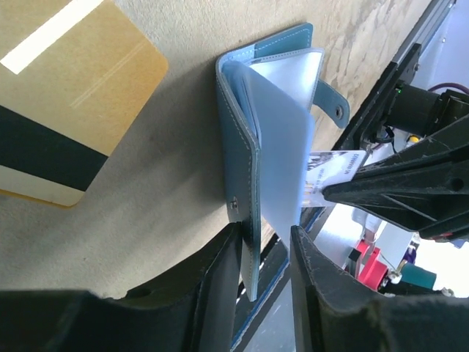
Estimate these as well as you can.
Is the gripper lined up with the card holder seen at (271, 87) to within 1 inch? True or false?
false

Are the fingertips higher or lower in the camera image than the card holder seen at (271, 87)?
lower

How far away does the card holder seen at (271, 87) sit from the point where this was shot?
approx. 5.4 inches

